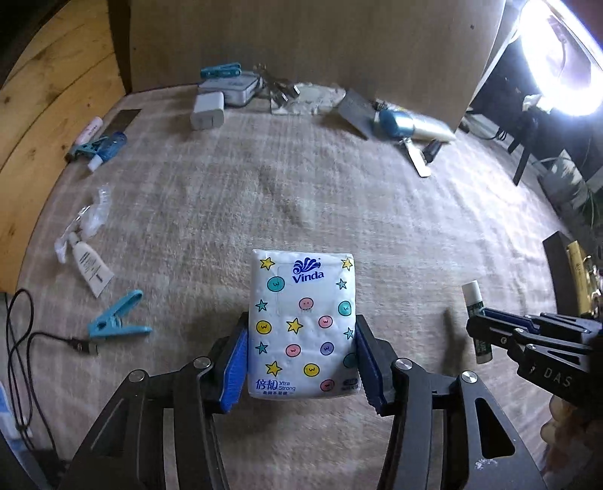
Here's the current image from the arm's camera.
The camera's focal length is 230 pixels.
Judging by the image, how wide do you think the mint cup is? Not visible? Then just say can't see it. can't see it
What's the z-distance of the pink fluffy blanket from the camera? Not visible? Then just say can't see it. can't see it
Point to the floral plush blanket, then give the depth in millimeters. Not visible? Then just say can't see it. can't see it
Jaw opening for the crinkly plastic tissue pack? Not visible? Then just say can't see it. roughly 50 millimeters
